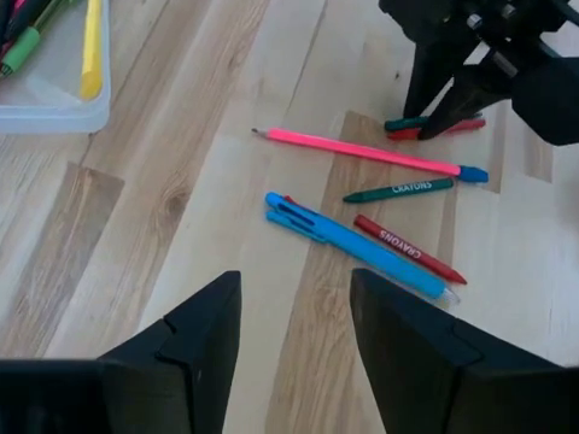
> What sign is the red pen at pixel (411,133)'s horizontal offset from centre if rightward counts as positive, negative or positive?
positive
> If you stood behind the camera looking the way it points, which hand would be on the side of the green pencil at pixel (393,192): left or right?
right
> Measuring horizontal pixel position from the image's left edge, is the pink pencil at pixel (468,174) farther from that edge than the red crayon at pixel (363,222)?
yes
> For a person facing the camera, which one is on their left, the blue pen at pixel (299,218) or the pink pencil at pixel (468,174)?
the pink pencil
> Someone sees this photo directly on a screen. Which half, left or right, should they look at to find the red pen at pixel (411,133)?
right
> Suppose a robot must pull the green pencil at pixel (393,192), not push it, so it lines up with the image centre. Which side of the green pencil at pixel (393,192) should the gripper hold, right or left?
left
